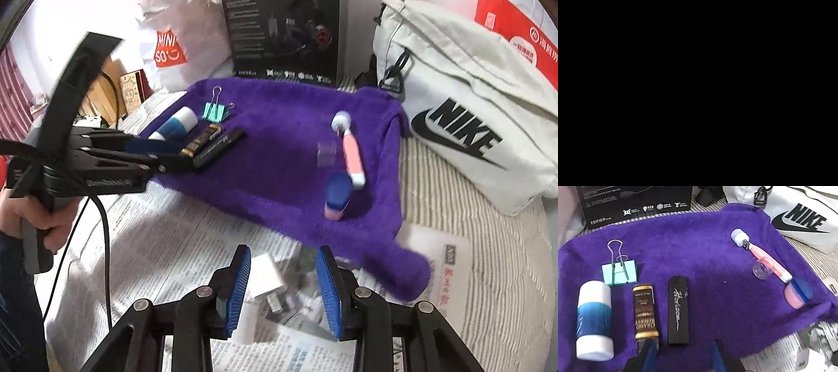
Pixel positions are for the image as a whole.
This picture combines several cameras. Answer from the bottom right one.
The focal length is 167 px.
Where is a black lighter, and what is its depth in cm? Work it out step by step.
Position in the image: (677, 309)
Endpoints: (668, 310), (688, 310)
Span in pixels = 688 − 668 = 20 px
Real span ≈ 2.0 cm
Distance from the camera = focal length × real span ÷ span in pixels = 167 × 2.0 ÷ 20 = 16.7 cm
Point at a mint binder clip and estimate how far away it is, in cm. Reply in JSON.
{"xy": [619, 273], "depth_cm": 18.9}
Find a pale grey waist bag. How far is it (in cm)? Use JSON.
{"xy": [795, 194], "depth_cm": 20.6}
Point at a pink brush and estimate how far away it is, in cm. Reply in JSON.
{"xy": [763, 258], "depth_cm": 22.3}
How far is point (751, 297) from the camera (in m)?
0.197
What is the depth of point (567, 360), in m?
0.113
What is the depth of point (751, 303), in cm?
19.2
